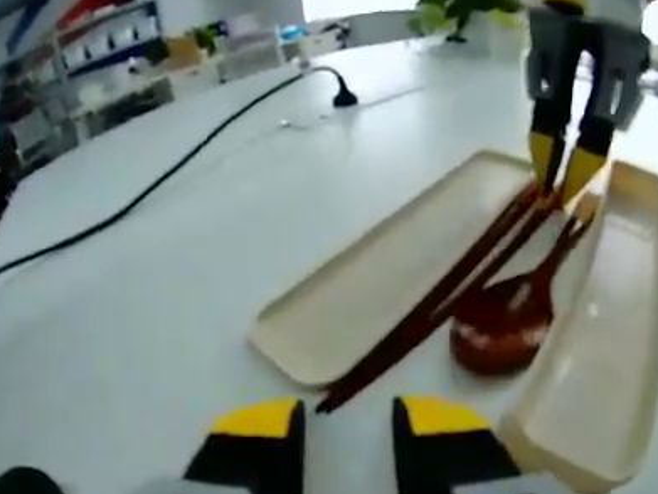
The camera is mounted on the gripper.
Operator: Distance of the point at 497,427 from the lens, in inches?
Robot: 4.1 in
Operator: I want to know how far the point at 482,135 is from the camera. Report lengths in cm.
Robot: 32.0 cm
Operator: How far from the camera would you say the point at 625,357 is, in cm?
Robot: 10.8 cm
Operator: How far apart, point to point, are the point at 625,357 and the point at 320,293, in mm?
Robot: 152 mm
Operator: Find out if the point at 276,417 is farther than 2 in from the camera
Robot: yes
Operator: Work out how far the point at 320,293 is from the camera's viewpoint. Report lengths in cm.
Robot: 17.7 cm
